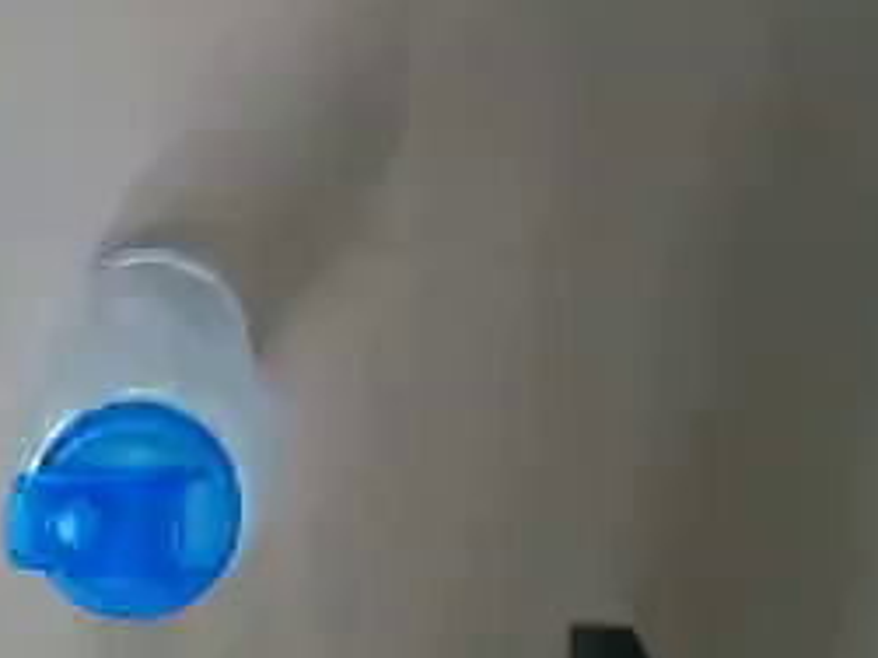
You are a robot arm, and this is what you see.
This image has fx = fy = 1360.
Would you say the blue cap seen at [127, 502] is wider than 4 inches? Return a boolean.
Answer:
False
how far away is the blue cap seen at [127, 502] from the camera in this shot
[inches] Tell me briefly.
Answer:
Somewhere near 15.3 inches.
